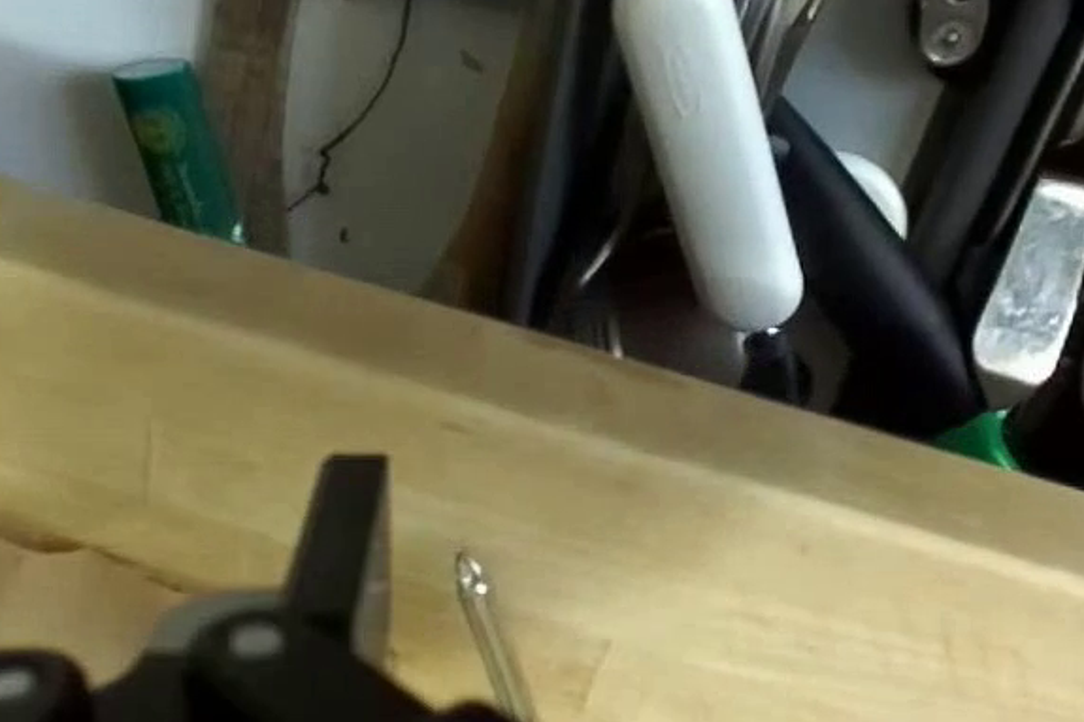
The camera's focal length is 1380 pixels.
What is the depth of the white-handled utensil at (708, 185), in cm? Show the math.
Actual span: about 2.9 cm
Opposite edges: (666, 197), (775, 167)
Span in pixels = sqrt((775 - 666)^2 + (197 - 167)^2) = 113 px
Distance from the camera = focal length * actual span / span in pixels = 1380 * 2.9 / 113 = 35.4 cm
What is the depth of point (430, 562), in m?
0.255
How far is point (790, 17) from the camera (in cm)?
35.2
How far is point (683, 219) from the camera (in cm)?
36.5
